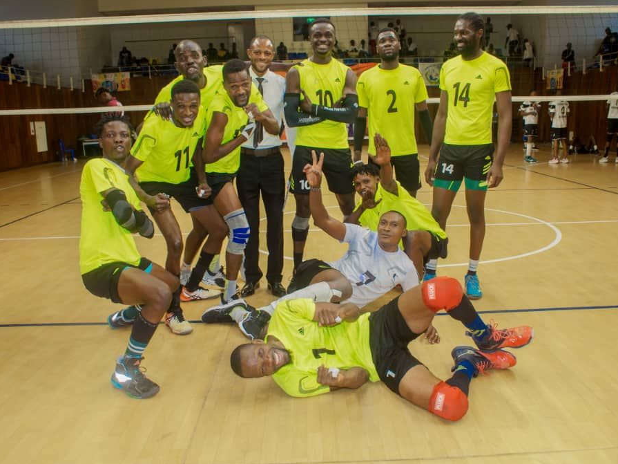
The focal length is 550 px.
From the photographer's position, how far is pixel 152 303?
3.16 meters

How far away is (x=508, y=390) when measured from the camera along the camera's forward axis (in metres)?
3.08

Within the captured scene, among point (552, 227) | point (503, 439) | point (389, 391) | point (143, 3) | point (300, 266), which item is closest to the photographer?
point (503, 439)

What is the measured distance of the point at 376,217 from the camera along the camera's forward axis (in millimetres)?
4638

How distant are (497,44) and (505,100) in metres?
24.4

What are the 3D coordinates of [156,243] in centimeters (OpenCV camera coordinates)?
(-190, 14, 688)

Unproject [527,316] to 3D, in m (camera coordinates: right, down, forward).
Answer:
(1.64, 0.63, 4.11)

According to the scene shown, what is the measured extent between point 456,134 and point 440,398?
8.14 feet

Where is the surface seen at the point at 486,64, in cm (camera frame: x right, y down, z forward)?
(143, -134, 440)

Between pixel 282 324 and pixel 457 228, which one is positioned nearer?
pixel 282 324

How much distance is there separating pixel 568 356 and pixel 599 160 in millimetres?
13778

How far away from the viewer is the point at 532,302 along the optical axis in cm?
438

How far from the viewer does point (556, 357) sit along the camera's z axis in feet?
11.3

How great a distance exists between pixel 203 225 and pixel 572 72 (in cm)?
2155

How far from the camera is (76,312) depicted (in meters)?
4.58

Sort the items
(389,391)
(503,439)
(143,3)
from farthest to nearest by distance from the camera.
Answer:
(143,3) → (389,391) → (503,439)

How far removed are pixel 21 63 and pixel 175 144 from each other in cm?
2173

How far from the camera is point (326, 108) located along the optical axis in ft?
14.7

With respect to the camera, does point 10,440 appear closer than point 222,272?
Yes

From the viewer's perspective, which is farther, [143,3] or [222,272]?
[143,3]

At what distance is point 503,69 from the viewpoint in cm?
436

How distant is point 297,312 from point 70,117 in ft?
71.1

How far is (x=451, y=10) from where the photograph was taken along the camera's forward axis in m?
6.53
